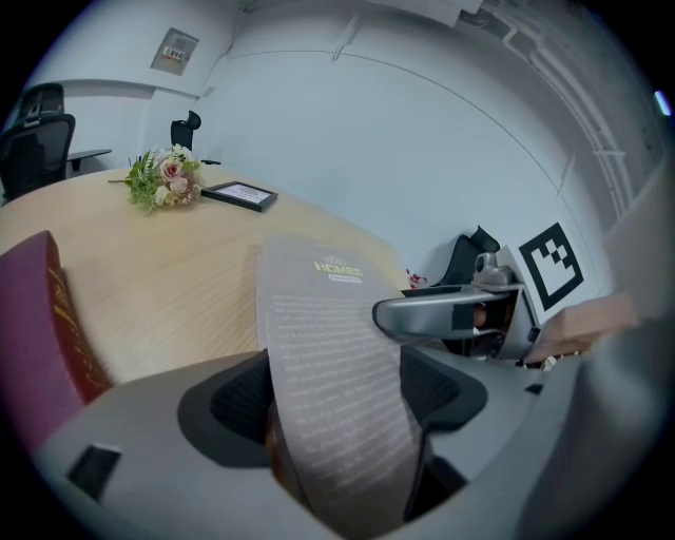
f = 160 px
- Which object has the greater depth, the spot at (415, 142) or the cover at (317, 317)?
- Probably the spot at (415, 142).
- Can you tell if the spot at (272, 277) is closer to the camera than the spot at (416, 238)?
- yep
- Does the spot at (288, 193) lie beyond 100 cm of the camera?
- nope
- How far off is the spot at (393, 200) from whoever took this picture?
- Depth: 125.3 cm.
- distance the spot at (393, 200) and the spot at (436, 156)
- Around 52.8 cm.
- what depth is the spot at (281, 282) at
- Approximately 10.9 cm.
